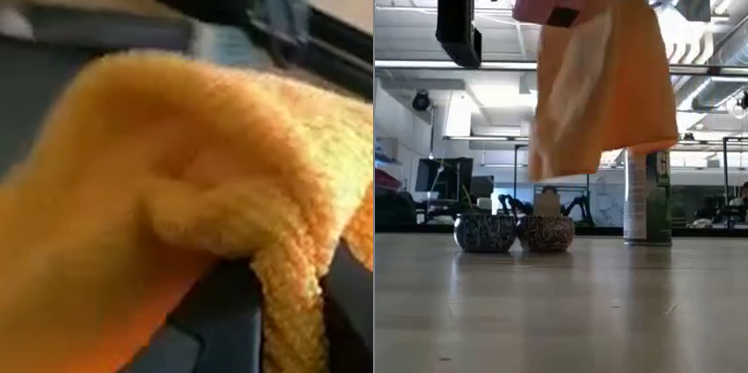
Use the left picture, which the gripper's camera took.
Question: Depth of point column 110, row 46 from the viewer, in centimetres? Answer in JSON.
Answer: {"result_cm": 53.7}

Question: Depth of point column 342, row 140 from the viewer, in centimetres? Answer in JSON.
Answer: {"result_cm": 9.8}

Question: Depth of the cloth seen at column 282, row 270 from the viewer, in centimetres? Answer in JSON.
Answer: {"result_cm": 8.7}

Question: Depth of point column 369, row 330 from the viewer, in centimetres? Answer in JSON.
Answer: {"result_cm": 7.2}

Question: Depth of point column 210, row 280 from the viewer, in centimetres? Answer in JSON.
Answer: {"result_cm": 8.7}

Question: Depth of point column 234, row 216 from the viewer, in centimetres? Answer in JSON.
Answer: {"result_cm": 8.7}

